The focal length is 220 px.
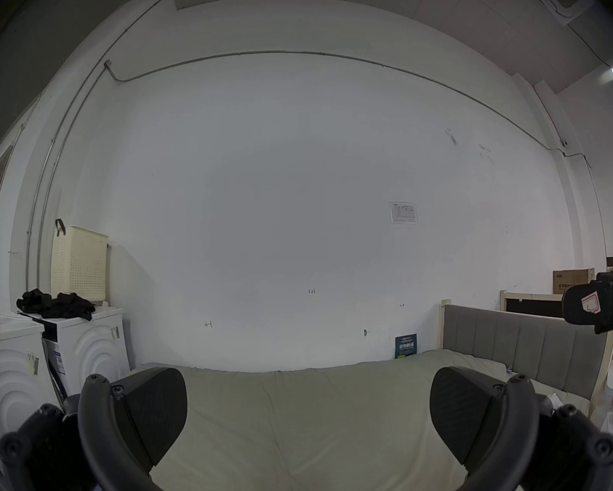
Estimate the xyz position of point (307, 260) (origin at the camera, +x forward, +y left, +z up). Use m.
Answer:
(1.305, -0.008, -0.091)

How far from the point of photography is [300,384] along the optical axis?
938mm

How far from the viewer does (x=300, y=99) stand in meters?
1.497

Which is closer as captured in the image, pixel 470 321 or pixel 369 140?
pixel 470 321

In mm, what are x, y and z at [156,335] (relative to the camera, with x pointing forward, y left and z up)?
(1125, 1002, -574)

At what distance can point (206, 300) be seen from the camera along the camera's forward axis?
47.44 inches

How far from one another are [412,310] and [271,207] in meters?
1.171

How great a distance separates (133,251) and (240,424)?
4.256 ft

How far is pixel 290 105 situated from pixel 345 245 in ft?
3.826

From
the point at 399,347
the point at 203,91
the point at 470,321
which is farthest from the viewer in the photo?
the point at 203,91

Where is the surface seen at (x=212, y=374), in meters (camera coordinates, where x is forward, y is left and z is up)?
(0.994, 0.533, -0.709)

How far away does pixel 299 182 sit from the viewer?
137.8cm

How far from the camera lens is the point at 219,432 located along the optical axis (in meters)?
0.506

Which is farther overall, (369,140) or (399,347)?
(369,140)

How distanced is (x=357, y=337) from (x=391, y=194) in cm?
100.0

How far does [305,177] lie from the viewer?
4.554ft

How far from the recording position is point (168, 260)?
1216mm

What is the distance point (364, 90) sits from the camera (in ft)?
5.204

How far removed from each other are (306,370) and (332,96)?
2.028 meters

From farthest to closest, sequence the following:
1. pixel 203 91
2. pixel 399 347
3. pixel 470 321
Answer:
pixel 203 91 → pixel 399 347 → pixel 470 321

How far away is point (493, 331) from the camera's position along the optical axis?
0.796 meters

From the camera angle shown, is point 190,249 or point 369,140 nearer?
point 190,249

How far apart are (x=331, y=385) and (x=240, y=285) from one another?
0.763m
